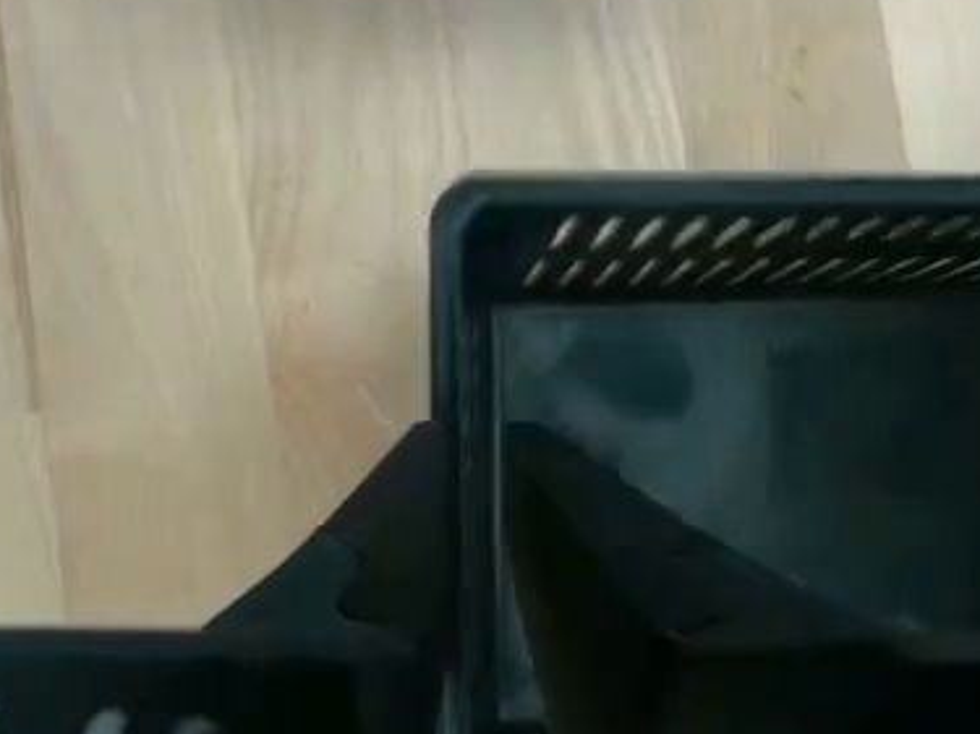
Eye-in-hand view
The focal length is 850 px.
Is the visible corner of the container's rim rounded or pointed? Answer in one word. Rounded
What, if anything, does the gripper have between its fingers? The gripper has the side wall of a dark basket between its fingers.
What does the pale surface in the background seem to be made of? Light-coloured wood
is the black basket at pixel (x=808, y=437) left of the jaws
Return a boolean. false
